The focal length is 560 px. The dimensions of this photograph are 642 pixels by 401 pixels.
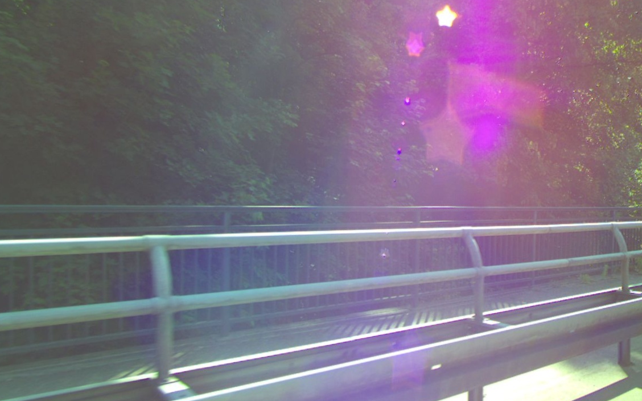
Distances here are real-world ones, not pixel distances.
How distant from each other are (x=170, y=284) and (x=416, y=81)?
7.66 meters

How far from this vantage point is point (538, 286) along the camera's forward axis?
7.85 meters

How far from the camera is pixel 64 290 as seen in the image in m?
6.53

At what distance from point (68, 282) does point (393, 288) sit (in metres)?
7.22

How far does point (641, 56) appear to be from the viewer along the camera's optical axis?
17.7 meters

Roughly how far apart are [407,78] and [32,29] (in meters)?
7.47

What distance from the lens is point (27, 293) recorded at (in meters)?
6.35

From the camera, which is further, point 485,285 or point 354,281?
point 485,285

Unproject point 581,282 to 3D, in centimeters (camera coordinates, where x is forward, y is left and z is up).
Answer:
(822, -399, -122)

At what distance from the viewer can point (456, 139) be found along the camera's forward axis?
14630mm

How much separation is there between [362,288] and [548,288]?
5.75 m

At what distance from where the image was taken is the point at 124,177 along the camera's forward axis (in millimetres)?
10113

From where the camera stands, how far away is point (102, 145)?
813cm

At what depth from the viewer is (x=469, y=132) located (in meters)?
15.0

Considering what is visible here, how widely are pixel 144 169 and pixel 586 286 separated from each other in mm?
6853

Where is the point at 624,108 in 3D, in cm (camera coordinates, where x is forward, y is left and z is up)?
(1966, -1121, 327)

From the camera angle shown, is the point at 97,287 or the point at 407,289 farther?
the point at 407,289

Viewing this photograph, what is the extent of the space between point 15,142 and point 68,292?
2758mm

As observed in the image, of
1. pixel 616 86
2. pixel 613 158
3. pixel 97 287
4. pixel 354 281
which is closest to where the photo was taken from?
pixel 97 287

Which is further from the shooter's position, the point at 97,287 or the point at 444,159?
the point at 444,159

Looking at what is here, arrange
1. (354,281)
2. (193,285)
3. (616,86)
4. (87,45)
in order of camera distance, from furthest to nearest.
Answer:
(616,86)
(354,281)
(87,45)
(193,285)

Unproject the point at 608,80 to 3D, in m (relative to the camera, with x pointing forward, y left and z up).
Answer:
(17.96, -9.65, 3.87)

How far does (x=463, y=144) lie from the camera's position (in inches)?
576
